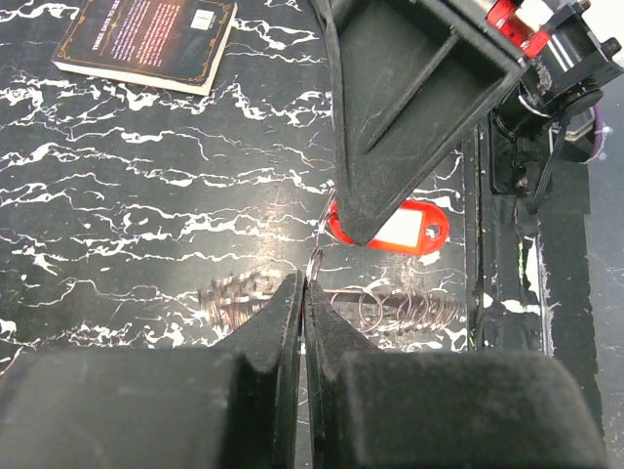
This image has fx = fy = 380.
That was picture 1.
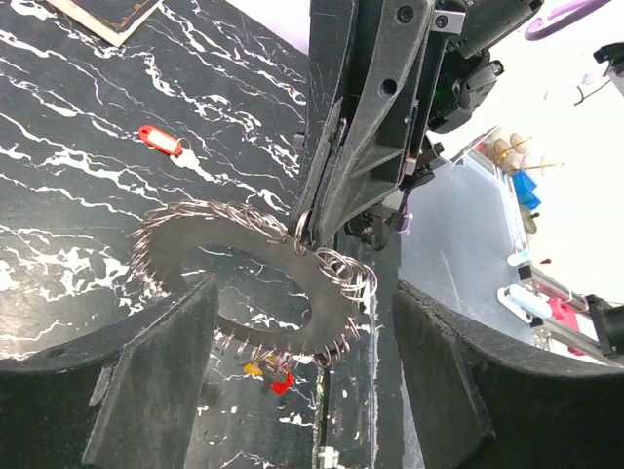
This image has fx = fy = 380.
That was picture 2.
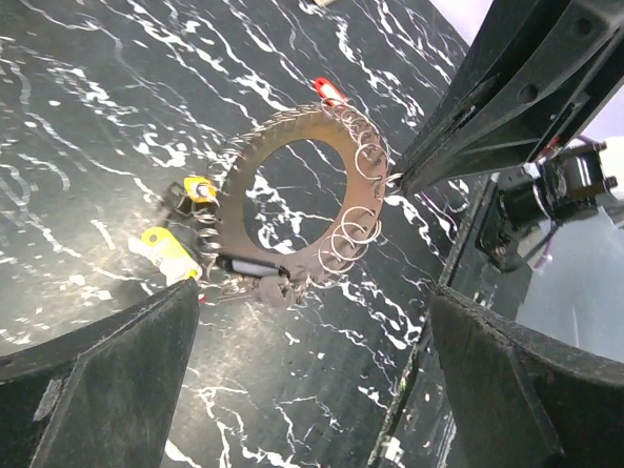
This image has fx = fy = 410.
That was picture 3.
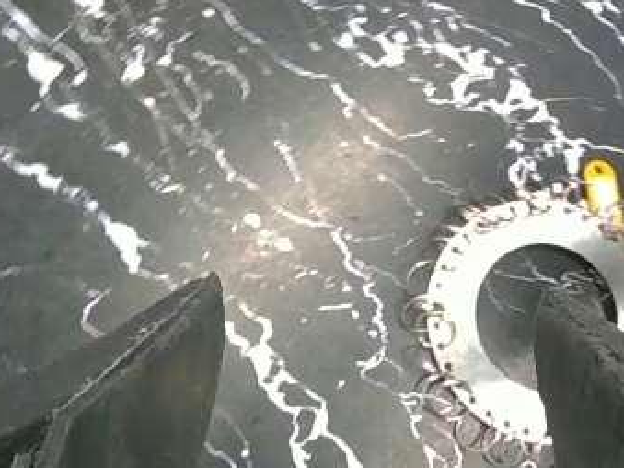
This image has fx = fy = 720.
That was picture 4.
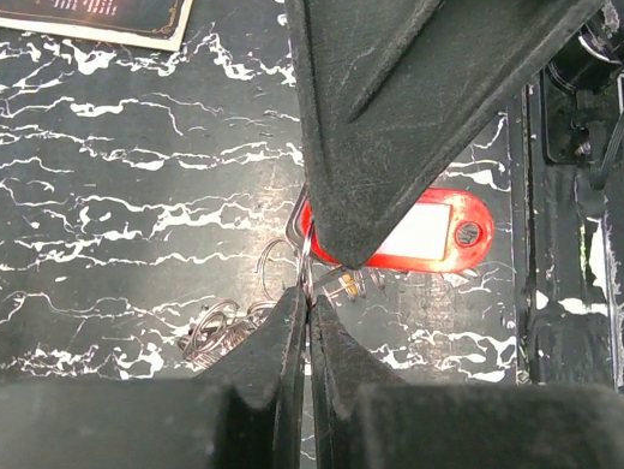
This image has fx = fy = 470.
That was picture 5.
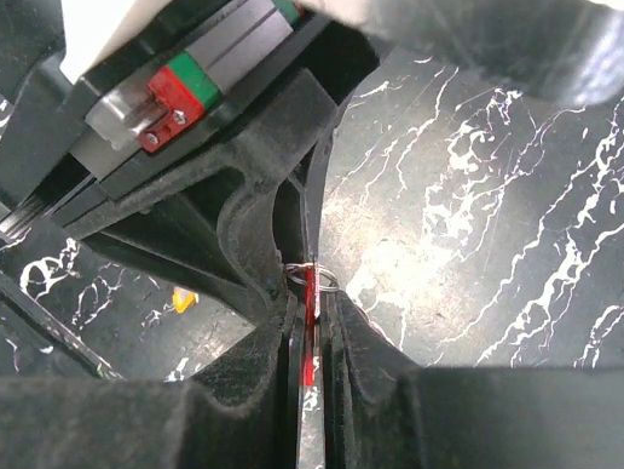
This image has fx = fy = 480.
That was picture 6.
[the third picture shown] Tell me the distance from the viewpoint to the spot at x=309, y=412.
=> 36.9 centimeters.
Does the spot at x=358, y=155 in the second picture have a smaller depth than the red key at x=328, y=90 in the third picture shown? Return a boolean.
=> True
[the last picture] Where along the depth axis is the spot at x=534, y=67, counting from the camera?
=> 4.3 centimeters.
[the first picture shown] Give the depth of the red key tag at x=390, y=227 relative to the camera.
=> 15.6 centimeters.
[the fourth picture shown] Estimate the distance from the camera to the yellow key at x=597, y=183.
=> 42.8 centimeters.
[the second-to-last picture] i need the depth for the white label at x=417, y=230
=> 11.8 centimeters.
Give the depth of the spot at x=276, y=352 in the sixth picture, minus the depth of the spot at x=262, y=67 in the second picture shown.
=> -50.6 centimeters.
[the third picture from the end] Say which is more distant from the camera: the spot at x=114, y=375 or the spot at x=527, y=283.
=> The spot at x=527, y=283.
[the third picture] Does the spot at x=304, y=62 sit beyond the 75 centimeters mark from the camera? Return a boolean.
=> False
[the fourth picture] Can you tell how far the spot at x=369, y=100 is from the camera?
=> 42.8 centimeters.
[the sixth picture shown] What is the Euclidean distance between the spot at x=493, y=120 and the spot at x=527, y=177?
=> 5.7 centimeters.
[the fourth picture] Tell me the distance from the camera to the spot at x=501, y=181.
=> 42.6 centimeters.
